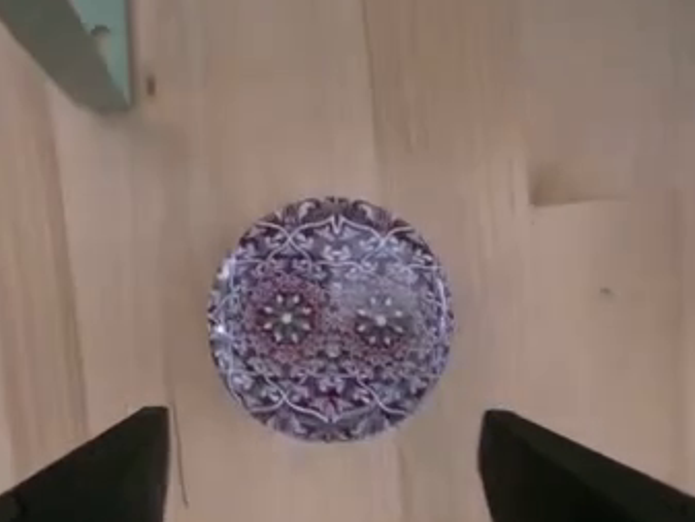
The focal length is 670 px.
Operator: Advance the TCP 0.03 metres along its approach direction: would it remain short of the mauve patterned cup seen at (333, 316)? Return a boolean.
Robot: True
